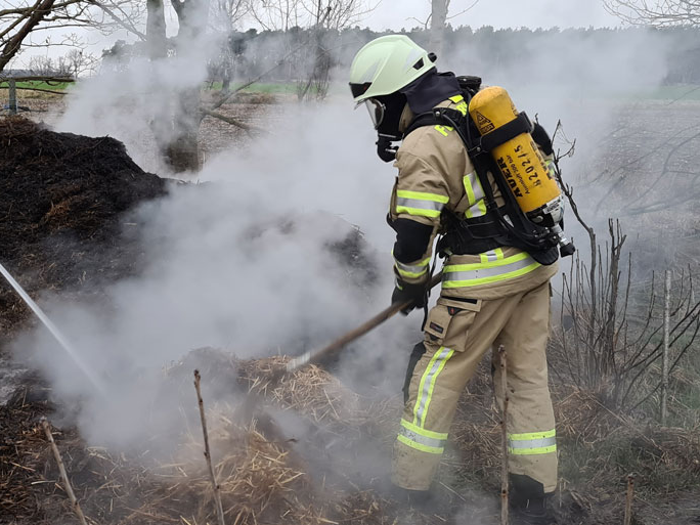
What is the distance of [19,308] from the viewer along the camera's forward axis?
500 cm

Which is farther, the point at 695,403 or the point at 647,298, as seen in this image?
the point at 647,298

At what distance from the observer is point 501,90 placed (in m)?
2.82

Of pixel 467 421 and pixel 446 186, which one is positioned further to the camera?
pixel 467 421

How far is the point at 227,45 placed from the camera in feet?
28.4

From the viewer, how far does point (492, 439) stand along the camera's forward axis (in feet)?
12.2

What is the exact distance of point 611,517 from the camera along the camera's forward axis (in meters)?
3.24

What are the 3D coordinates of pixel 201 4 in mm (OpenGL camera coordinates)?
(-2074, 3592, -8636)

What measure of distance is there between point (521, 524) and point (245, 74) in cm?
771

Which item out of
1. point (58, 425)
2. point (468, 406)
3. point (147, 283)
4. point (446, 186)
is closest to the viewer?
point (446, 186)

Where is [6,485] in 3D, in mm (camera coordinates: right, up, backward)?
(-1630, -1059, -2919)

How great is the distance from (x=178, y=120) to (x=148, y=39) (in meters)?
1.17

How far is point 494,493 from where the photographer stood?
3356 millimetres

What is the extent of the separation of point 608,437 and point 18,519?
3189 millimetres

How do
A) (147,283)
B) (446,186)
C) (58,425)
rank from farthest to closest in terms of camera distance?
(147,283) > (58,425) > (446,186)

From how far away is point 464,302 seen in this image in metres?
2.94

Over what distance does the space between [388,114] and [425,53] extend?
347 mm

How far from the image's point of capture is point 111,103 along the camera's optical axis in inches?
339

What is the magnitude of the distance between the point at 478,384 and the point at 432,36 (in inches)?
186

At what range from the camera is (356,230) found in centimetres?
638

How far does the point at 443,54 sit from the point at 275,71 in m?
2.91

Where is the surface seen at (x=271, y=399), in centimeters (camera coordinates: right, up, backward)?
(-48, -85, -384)

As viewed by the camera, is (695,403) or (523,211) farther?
(695,403)
